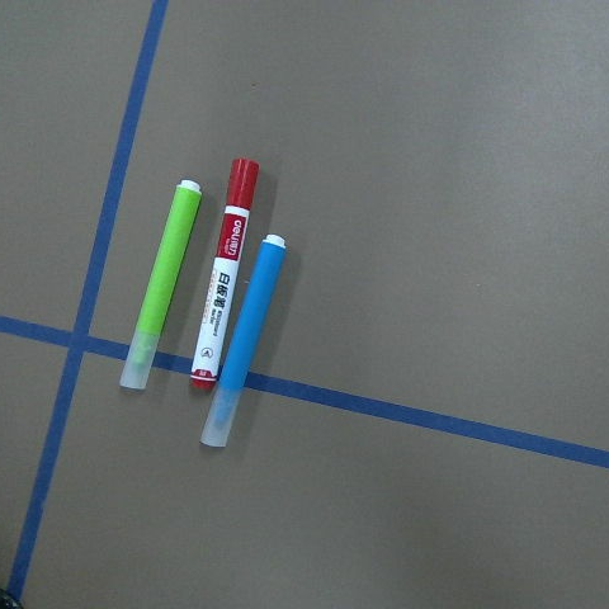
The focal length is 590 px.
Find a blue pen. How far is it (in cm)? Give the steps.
Location: (272, 250)
Edges: (212, 445), (277, 236)
Size in pixels = √((277 − 212)² + (445 − 236)²) = 219 px
Actual size ≈ 13.3 cm
Depth = focal length × actual size / size in pixels = 590 × 13.3 / 219 = 35.8 cm
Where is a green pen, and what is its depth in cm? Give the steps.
Location: (187, 193)
Edges: (131, 387), (191, 181)
Size in pixels = √((191 − 131)² + (387 − 181)²) = 215 px
Actual size ≈ 13.4 cm
Depth = focal length × actual size / size in pixels = 590 × 13.4 / 215 = 36.8 cm
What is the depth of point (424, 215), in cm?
37.2
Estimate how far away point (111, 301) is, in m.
0.374
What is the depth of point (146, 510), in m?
0.362
